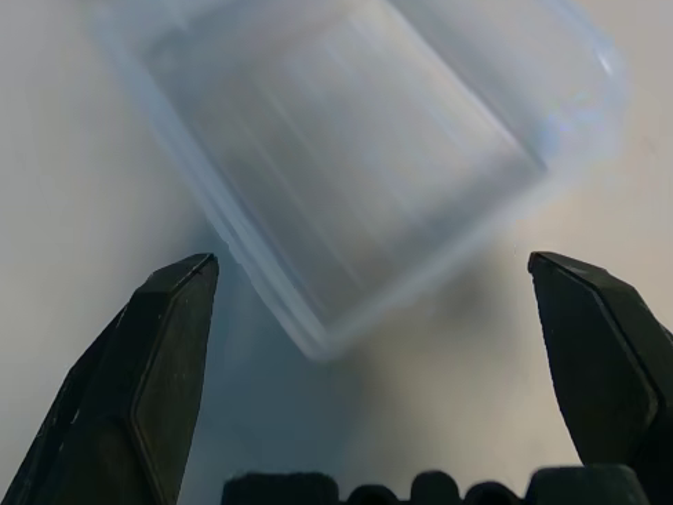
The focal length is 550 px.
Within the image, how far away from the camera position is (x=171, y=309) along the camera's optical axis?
0.10 m

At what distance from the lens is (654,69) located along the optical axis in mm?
162

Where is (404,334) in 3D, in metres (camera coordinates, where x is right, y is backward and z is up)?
(0.018, -0.142, -0.021)

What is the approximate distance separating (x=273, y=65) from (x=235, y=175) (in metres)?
0.04

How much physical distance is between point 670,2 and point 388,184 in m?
0.11

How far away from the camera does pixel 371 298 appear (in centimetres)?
14.6

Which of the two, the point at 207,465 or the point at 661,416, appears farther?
the point at 207,465

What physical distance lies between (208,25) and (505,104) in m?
0.10

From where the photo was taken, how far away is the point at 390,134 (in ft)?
0.52

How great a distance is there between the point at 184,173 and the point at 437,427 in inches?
3.92

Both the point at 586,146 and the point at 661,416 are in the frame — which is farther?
the point at 586,146

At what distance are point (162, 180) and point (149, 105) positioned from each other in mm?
27

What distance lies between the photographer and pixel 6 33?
0.18 m

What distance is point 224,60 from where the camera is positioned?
172mm

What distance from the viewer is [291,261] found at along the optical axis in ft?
0.49

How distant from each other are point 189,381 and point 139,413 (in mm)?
25

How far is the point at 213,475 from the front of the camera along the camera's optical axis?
13.5 centimetres

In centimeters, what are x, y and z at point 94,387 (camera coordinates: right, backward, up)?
(-3.6, -8.1, -2.0)

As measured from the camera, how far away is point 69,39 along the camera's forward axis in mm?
179

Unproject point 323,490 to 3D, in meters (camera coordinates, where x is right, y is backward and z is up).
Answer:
(-0.002, -0.063, -0.027)
